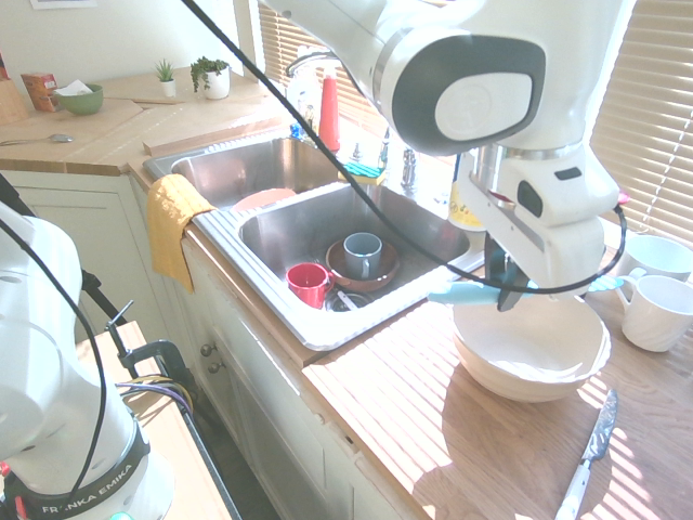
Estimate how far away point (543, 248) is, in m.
0.368
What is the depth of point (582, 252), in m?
0.347
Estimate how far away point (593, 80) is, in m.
0.321
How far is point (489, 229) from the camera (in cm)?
45.5
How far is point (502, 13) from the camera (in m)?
0.285
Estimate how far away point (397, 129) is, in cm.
31.6
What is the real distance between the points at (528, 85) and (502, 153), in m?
0.073
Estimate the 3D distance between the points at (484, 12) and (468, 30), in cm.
1.8
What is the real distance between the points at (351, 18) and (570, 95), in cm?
18.7
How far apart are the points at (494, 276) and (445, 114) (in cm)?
25.5
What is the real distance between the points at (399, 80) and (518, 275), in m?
0.255
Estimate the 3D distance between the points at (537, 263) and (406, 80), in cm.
20.2
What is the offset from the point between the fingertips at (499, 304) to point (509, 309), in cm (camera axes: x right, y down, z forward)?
0.6, 0.3, -1.6
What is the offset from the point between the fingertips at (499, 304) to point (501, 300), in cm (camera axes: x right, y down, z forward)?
-1.0, -0.8, -3.3
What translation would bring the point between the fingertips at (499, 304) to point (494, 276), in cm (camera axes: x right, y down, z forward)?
-1.4, -3.5, -2.1
